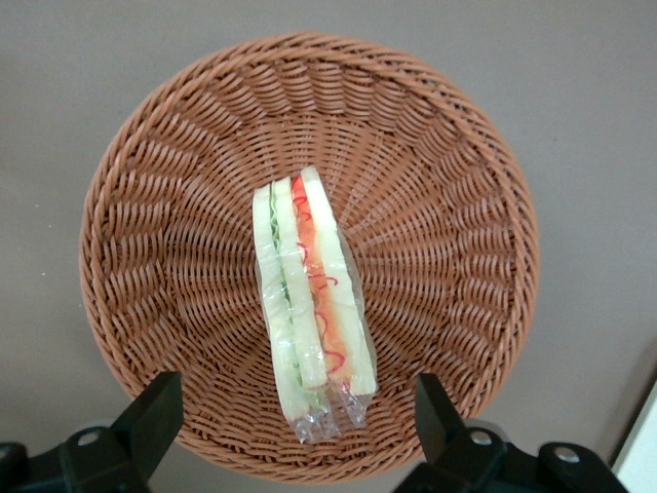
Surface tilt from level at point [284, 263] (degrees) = 44
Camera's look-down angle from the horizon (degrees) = 82
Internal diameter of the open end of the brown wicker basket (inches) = 10.7
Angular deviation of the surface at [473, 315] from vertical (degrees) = 24
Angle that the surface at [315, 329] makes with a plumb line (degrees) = 48
